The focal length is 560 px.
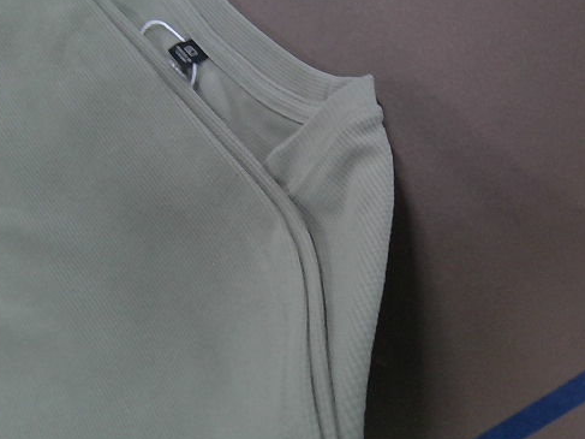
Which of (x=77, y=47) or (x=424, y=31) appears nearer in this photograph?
(x=424, y=31)

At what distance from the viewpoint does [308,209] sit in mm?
252

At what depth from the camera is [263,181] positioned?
0.268 meters

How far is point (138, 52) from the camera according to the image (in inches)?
11.77

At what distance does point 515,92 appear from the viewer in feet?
0.819

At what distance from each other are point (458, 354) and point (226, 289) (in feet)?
0.360

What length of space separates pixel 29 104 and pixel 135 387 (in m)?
0.173

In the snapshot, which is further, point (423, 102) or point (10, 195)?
point (10, 195)

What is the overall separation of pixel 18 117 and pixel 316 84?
17.8 cm

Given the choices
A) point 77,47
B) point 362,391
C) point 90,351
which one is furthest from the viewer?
point 77,47

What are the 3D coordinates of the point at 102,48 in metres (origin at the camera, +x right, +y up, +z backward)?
(-0.105, 0.095, -0.307)

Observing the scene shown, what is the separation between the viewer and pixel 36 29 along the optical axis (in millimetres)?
325

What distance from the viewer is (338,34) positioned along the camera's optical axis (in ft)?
0.898

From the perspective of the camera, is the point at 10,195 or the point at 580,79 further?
the point at 10,195

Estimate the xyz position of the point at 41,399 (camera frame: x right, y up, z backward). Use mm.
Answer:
(-134, -96, -297)

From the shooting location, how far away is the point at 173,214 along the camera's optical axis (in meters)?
0.274

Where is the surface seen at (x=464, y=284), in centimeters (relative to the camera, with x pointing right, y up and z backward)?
(7.7, -2.9, -25.0)

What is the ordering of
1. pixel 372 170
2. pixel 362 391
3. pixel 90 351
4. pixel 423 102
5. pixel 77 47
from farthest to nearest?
pixel 77 47
pixel 90 351
pixel 423 102
pixel 372 170
pixel 362 391

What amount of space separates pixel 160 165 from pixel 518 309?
181 mm

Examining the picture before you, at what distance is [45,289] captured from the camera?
30.0cm

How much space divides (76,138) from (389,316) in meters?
0.192

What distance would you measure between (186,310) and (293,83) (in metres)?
0.123

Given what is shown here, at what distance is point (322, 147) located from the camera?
0.257 m
